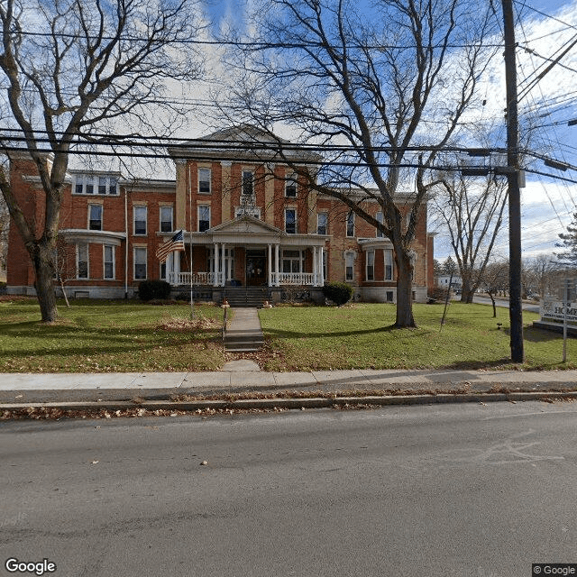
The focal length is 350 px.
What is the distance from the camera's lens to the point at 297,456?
446 centimetres

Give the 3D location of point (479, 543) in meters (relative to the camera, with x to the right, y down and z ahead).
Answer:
(1.55, 2.07, 2.84)

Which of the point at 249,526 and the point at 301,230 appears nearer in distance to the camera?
the point at 249,526

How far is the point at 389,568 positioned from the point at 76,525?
261 cm

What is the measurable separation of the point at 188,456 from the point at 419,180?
44.0 ft

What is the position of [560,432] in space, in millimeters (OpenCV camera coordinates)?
(4195, 2219, 5395)

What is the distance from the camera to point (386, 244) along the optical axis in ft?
95.7

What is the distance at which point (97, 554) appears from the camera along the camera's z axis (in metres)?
2.67

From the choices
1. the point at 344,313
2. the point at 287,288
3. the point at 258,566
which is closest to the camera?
the point at 258,566

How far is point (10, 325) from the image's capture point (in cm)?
1237

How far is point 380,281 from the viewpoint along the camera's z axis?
97.0 feet

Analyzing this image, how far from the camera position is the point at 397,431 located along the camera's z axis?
5375 mm

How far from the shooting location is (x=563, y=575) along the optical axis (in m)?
2.53

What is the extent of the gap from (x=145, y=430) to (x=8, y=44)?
14.2 metres

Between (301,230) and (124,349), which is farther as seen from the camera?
(301,230)

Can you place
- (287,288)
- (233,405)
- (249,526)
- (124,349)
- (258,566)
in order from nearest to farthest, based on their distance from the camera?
(258,566) → (249,526) → (233,405) → (124,349) → (287,288)

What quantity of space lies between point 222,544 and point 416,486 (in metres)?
2.13

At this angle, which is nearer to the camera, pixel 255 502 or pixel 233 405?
pixel 255 502

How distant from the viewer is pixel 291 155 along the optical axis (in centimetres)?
2292

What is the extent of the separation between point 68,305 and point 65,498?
18.4 m

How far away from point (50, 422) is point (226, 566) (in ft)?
14.6

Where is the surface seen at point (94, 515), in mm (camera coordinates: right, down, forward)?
(-1762, 2056, 3170)

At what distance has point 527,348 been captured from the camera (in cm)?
1157
